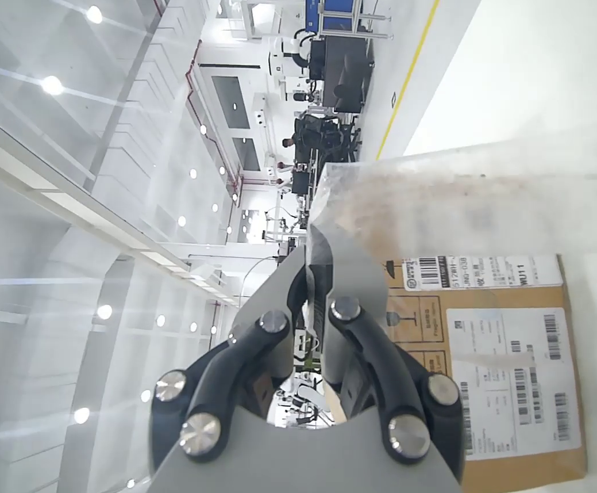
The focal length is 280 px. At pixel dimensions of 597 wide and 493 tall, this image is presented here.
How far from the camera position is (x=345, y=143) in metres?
4.159

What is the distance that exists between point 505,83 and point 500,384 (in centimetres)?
28.8

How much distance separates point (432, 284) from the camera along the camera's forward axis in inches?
7.80

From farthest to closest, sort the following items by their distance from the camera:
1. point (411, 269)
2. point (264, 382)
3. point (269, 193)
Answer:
point (269, 193)
point (411, 269)
point (264, 382)

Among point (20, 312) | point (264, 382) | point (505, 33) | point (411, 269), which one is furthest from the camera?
point (20, 312)

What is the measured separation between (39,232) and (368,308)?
16.614ft

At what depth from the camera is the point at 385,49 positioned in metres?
2.984

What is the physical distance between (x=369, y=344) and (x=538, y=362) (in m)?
0.198

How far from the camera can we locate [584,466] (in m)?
0.158

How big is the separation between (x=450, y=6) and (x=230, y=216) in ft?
20.767

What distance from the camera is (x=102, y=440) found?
423.3 cm

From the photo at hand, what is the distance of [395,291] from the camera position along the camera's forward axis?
19.7 cm

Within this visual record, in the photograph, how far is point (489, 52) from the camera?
0.922 ft

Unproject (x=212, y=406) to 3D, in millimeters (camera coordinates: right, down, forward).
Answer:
(-20, 37, 63)

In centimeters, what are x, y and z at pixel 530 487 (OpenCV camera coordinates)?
(15.8, 16.5, 15.9)

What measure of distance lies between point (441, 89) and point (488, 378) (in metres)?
0.415

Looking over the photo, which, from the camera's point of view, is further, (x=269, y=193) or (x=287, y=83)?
(x=269, y=193)

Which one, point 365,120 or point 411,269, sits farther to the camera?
point 365,120

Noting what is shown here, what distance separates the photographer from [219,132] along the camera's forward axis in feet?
22.074

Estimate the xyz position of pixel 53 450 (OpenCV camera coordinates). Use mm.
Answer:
(-3588, 2959, 3829)

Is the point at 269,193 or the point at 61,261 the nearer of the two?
the point at 61,261

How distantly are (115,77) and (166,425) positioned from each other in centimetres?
570.8

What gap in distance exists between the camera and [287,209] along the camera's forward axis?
641.1 cm
